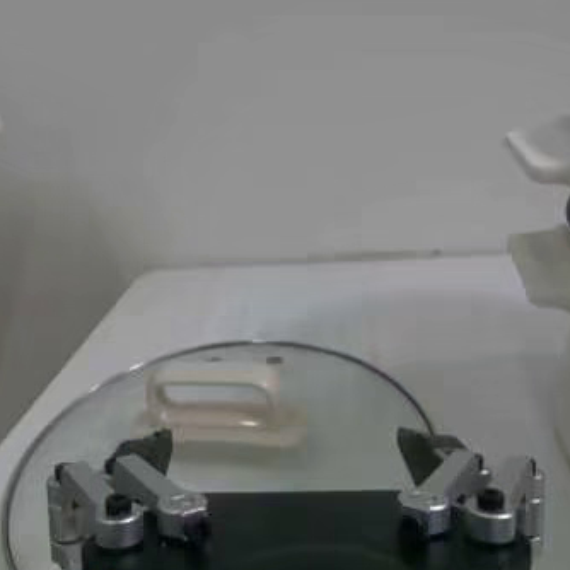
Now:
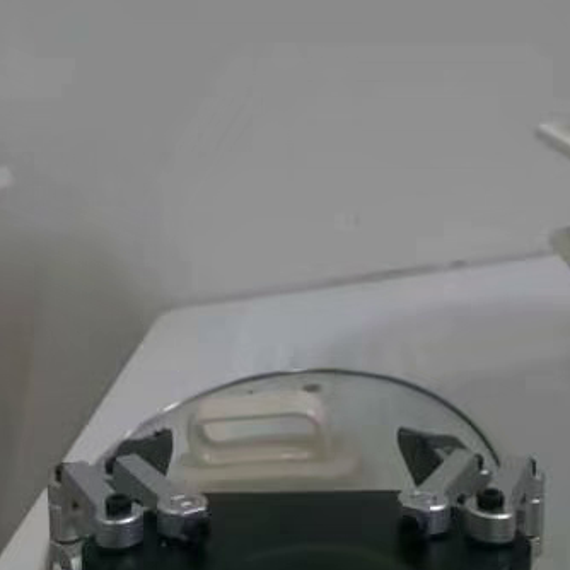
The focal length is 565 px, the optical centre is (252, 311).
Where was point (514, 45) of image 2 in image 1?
[513, 41]
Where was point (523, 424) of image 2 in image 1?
[467, 414]
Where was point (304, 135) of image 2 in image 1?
[298, 110]
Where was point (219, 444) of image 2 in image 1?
[177, 405]
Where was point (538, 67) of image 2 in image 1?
[534, 66]
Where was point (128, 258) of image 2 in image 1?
[115, 215]
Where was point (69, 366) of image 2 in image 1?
[48, 315]
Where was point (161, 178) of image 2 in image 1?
[153, 138]
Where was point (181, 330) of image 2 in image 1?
[160, 291]
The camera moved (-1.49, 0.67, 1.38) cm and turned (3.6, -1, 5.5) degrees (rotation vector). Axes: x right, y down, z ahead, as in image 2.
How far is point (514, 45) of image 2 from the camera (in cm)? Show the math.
Same point in image 1: (513, 41)
Lens distortion: small
With the camera's turn undone = (513, 41) rotated by (-3.6, 1, -5.5) degrees = (492, 58)
Shift in x = 492 - 514 = -22 px
Pixels from centre = 492 - 252 = 240 px
Depth = (focal length * move right - pixels from centre * move ahead) / shift = (565 * (-1.49) - 240 * 1.38) / (-22) = (-841.85 - 331.2) / (-22) = -1173.05 / (-22) = 53.3 cm
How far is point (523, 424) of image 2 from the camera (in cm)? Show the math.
Same point in image 1: (467, 414)
Lens distortion: small
With the camera's turn undone = (467, 414) rotated by (-3.6, 1, -5.5) degrees = (492, 430)
Shift in x = 492 - 523 = -31 px
Pixels from centre = 492 - 252 = 240 px
Depth = (focal length * move right - pixels from centre * move ahead) / shift = (565 * (-1.49) - 240 * 1.38) / (-31) = (-841.85 - 331.2) / (-31) = -1173.05 / (-31) = 37.8 cm
